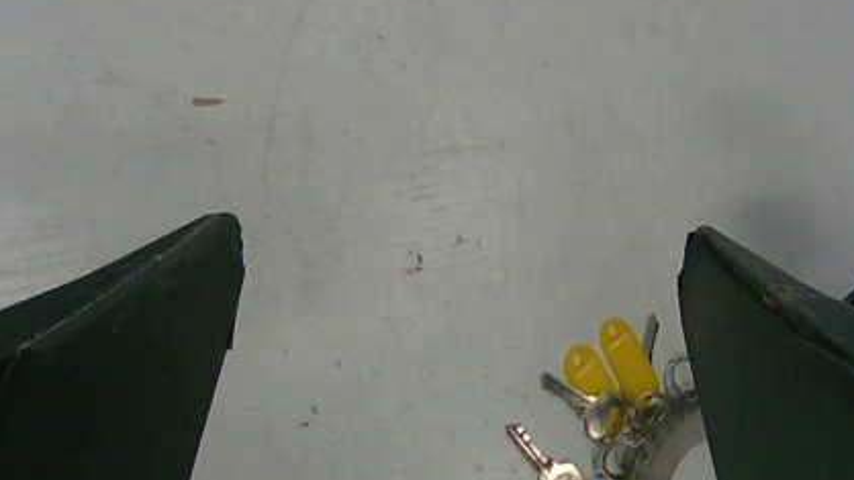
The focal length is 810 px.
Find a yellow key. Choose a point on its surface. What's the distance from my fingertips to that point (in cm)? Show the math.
Where the fingertips would meet: at (457, 238), depth ≈ 14.9 cm
Yellow key: at (622, 346), depth ≈ 41.3 cm
Ahead = object depth - fingertip depth = 41.3 - 14.9 = 26.4 cm
Right of the fingertips ≈ 7.6 cm
Down from the fingertips ≈ 8.6 cm
Total distance = sqrt(ahead^2 + right^2 + down^2) = sqrt(26.4^2 + 7.6^2 + 8.6^2) = 28.8 cm
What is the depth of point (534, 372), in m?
0.379
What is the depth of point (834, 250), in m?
0.555
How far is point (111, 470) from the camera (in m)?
0.100
